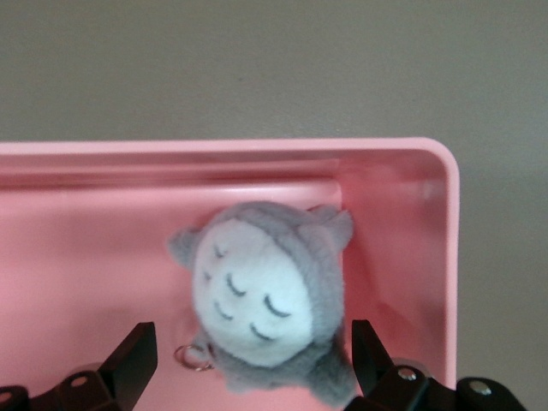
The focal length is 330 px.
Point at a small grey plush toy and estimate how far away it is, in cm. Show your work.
Pixel: (263, 260)
Edges: (260, 202), (263, 388)
Apparent size = sqrt((263 - 260)^2 + (388 - 202)^2) = 186 px
Physical size ≈ 8.6 cm
Depth = focal length * physical size / apparent size = 330 * 8.6 / 186 = 15.3 cm
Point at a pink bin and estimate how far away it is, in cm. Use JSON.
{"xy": [92, 210], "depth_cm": 19.5}
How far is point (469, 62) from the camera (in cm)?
21.8
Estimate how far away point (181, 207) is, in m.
0.201
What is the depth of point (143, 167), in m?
0.145
